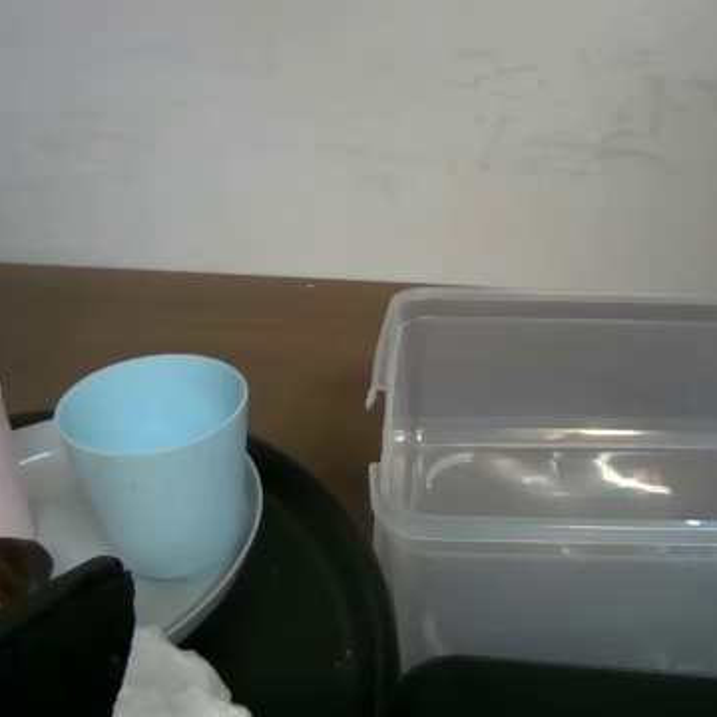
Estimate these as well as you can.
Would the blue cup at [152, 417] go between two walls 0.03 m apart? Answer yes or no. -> no
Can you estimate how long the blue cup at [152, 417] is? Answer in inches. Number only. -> 3.9
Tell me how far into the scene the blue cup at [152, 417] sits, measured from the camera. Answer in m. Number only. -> 0.300
